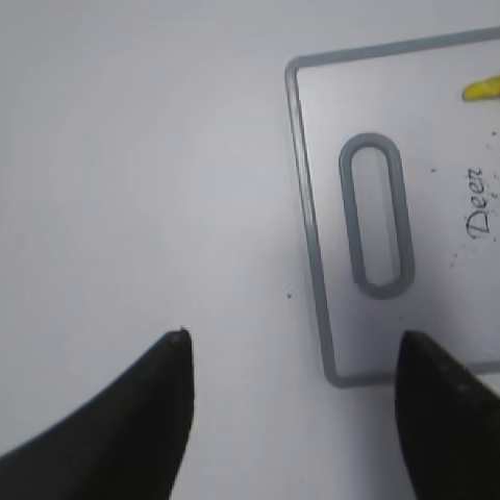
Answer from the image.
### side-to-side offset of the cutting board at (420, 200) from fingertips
It comes to 8.5 cm to the right.

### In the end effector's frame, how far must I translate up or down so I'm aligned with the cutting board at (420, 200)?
Move the gripper 2.5 cm down.

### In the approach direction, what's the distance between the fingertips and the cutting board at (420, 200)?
22.3 cm in the pointing direction.

